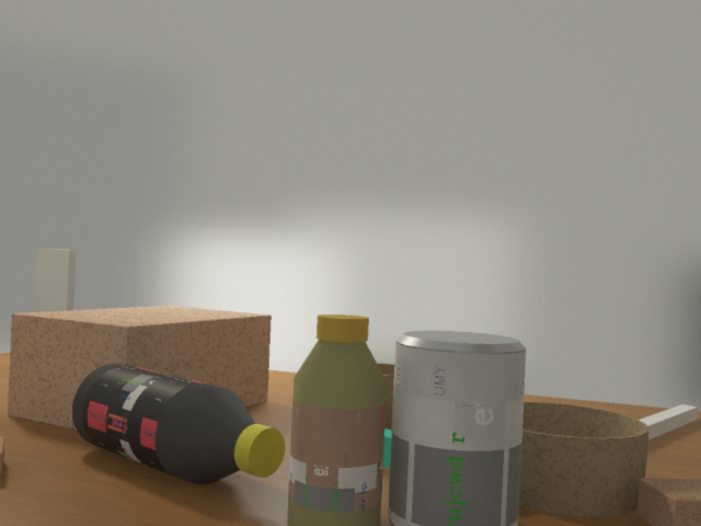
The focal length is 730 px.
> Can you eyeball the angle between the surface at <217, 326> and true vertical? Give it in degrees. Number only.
1
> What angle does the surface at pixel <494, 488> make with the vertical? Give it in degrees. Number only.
0
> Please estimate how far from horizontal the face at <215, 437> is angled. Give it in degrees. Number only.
73
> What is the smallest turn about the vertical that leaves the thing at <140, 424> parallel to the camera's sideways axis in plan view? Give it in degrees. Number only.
41
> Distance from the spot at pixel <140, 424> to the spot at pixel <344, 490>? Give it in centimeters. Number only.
15.9
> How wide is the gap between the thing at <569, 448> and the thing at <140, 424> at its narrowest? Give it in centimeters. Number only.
13.5
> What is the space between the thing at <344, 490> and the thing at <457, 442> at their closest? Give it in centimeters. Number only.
0.4
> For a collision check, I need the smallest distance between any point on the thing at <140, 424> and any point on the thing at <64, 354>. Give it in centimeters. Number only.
0.9
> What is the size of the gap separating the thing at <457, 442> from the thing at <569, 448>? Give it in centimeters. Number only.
2.5
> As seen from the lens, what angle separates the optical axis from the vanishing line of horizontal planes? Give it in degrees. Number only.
0
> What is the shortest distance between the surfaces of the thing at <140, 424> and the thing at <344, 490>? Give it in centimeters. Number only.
2.0
